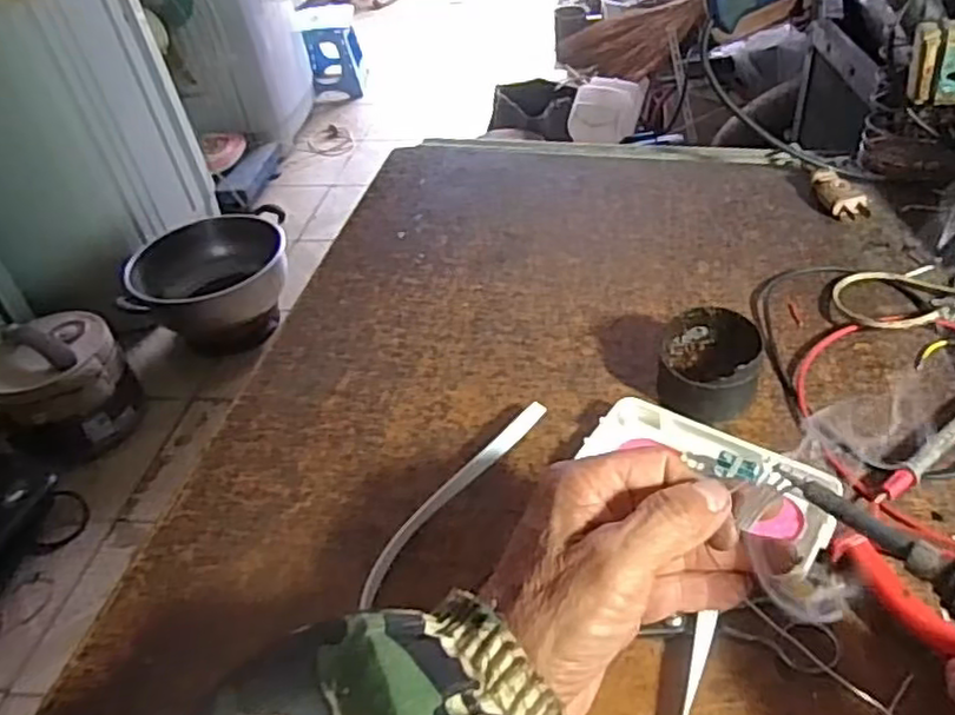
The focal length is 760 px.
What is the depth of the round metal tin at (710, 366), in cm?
44.8
